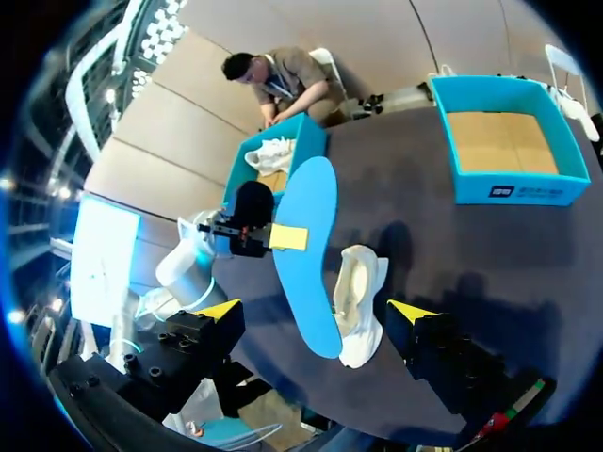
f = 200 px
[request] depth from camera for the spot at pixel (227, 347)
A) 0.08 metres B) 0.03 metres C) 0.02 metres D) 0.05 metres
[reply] A
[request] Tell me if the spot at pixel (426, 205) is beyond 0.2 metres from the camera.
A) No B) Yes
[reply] B
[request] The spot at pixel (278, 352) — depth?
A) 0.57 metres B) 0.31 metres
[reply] A
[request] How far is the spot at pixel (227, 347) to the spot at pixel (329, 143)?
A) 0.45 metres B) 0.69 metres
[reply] B
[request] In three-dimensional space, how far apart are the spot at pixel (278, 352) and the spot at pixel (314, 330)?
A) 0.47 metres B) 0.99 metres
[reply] A
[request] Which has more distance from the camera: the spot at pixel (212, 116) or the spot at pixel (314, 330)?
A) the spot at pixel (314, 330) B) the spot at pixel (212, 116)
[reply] B
